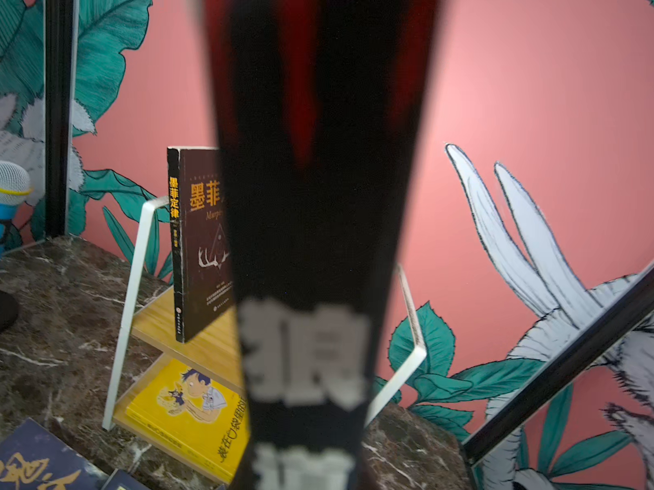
Judging by depth only, is the surface at x=572, y=219 nearer to the viewer than the surface at x=210, y=194? Reply YES or NO. NO.
Could you tell me how far apart the surface at x=210, y=194 and the surface at x=572, y=219 really are (cm)? Number only. 63.7
distance from camera to the surface at x=206, y=211 (cm)? Number only. 30.2
How far are the surface at x=206, y=211 and the surface at x=4, y=60 from each other (cm)? Number only. 56.2
Estimate the camera's range to the surface at x=109, y=396. Report lengths in cm. Number only. 34.2
What's the camera depth reading for the surface at x=205, y=276 (cm)? Number only. 32.6
Please tell me the depth of the surface at x=4, y=60 as seen from the camera. Report lengths in cm. Number only. 46.1
